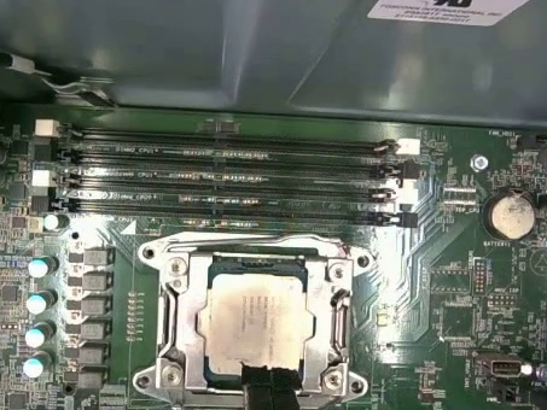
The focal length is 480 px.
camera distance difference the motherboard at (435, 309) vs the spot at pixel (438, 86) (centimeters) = 5.3
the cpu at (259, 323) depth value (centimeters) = 20.5
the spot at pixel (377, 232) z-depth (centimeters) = 22.1
